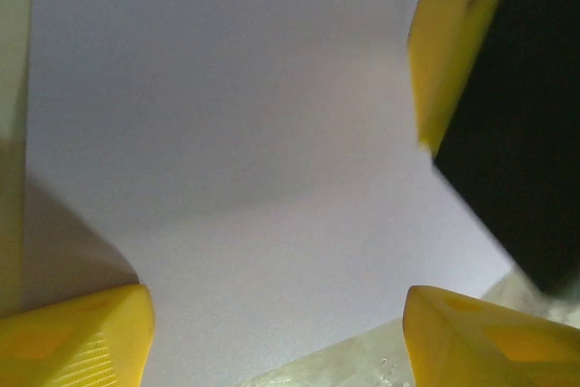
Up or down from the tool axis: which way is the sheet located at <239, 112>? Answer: up
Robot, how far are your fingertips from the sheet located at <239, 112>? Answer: 4.5 cm
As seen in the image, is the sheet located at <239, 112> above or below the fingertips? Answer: above
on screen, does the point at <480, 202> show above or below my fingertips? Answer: above
